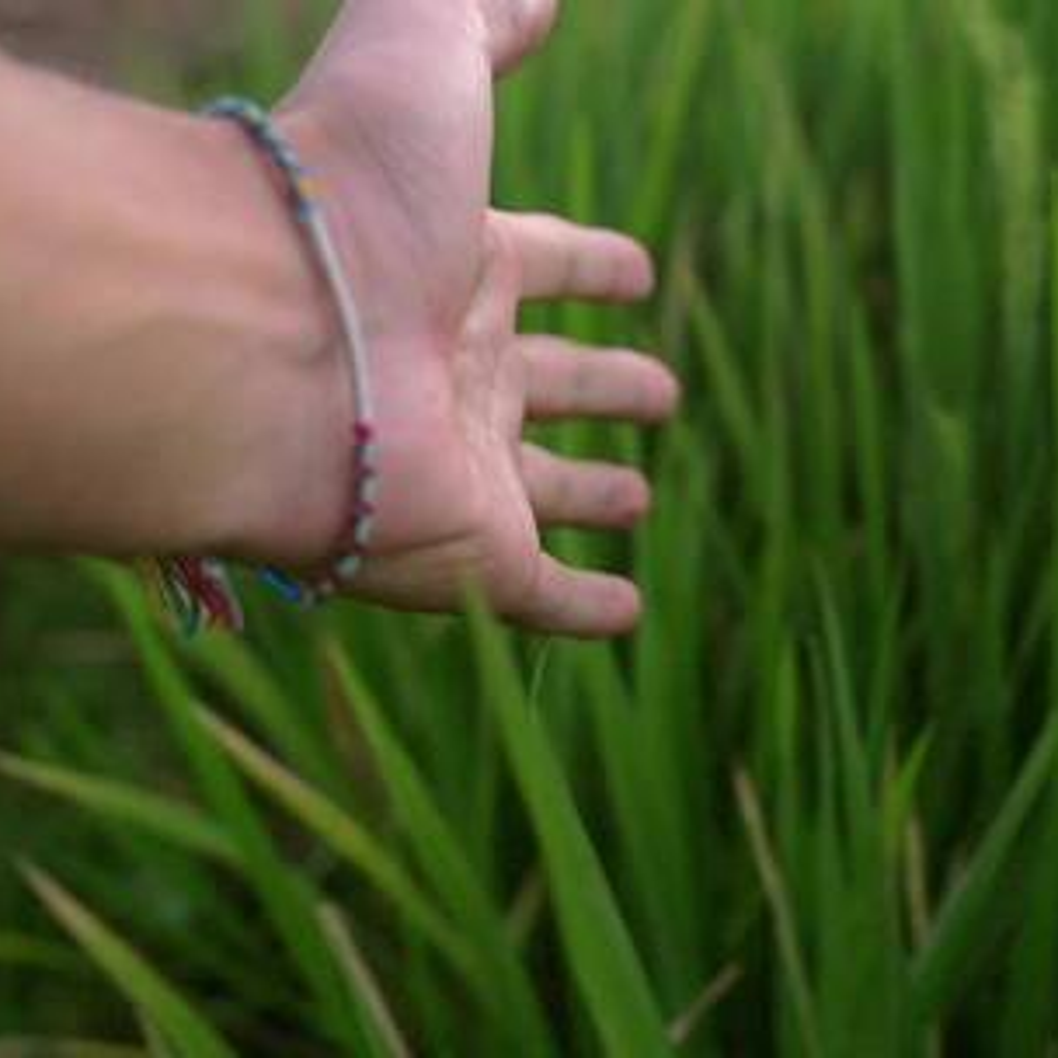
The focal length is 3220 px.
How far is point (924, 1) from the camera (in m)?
0.59
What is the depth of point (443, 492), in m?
0.44
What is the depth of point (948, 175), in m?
0.52
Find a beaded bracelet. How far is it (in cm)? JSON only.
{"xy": [210, 579], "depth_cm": 44.9}
